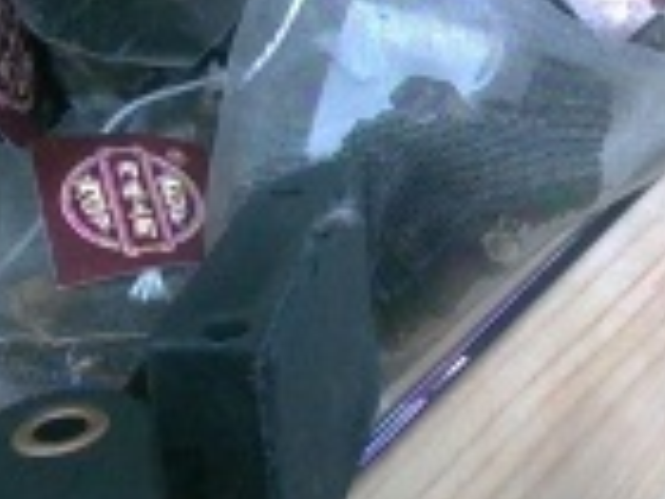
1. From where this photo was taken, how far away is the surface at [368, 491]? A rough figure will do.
Approx. 173 millimeters.
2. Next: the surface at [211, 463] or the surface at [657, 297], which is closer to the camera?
The surface at [211, 463].
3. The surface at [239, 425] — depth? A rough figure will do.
Approx. 75 millimeters.
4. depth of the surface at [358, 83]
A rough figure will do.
Approx. 117 millimeters.
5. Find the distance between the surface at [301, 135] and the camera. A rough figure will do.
Approx. 105 millimeters.
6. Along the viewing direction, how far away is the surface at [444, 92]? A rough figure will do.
Approx. 119 millimeters.
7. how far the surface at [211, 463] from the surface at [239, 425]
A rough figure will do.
Approx. 4 millimeters.
